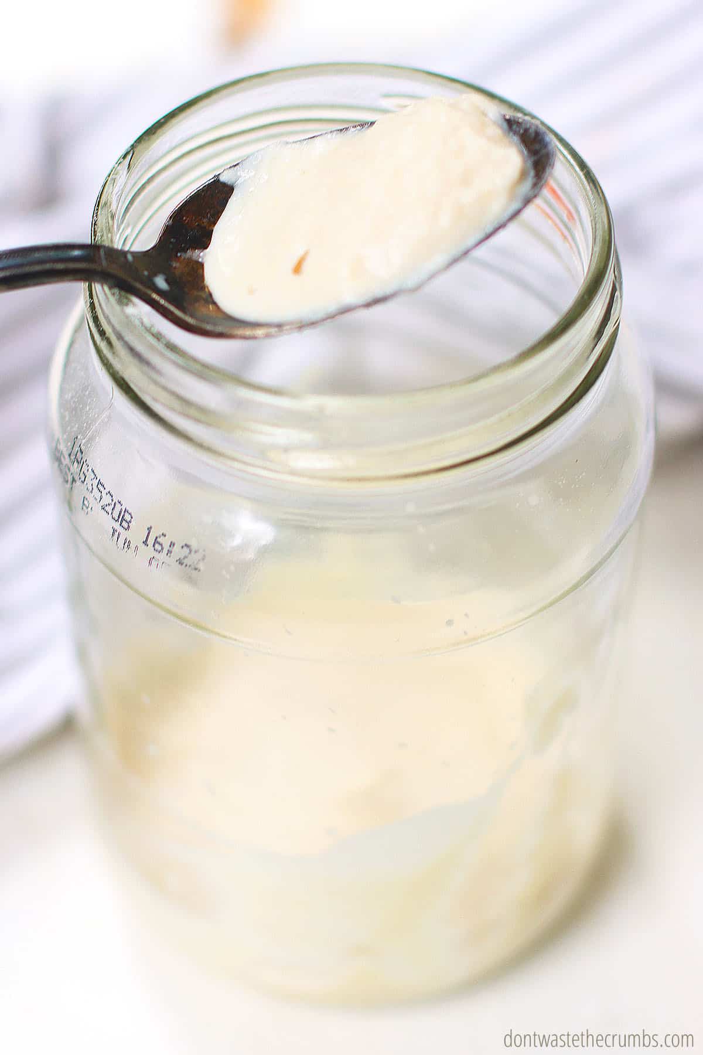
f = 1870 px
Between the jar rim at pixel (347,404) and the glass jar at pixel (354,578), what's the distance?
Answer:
5.7 cm
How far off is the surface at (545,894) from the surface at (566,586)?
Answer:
7.3 cm
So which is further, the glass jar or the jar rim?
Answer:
the glass jar
